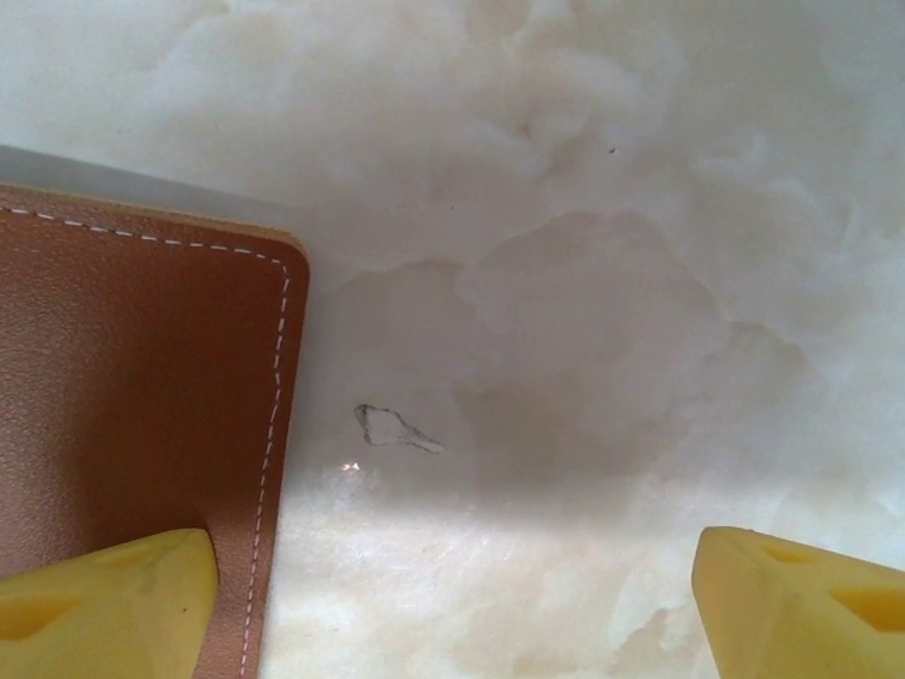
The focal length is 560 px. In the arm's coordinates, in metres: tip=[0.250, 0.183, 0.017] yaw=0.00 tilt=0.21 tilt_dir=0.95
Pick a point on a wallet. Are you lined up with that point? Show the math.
Wallet: pixel (152, 324)
Going straight down, the gripper lands at: (448, 518)
Gap right in the image ≈ -0.045 m
Gap up in the image ≈ 0.039 m
Image right, in the arm's axes = (cos(yaw), sin(yaw)) = (cos(0.00), sin(0.00)) = (1.000, 0.000)
Image up, in the arm's axes = (-sin(yaw), cos(yaw)) = (0.000, 1.000)
Move = gap right * image right + gap up * image up = -0.045 * (1.000, 0.000) + 0.039 * (0.000, 1.000) = (-0.045, 0.039) m
Target = tip + move = (0.250, 0.183) + (-0.045, 0.039) = (0.205, 0.222) m
Length of the move = sqrt((-0.045)^2 + 0.039^2) = 0.060 m
Lined up (within 0.02 m)? 0.060 >= 0.02, so no
